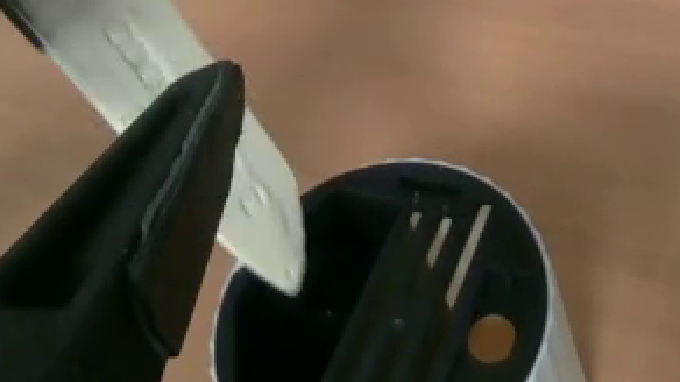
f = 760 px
The z-distance from the camera to point (422, 378) is 311 mm.
Point (259, 285) and point (604, 380) are 256 mm apart.
Between point (259, 285) and point (664, 105), the one closer to the camera is point (259, 285).
Along the camera's viewing axis, point (604, 380) is 485 mm out.
Seen from the camera, point (557, 234) lies at a depth of 551 mm.
Point (539, 224) is at a depth of 564 mm.
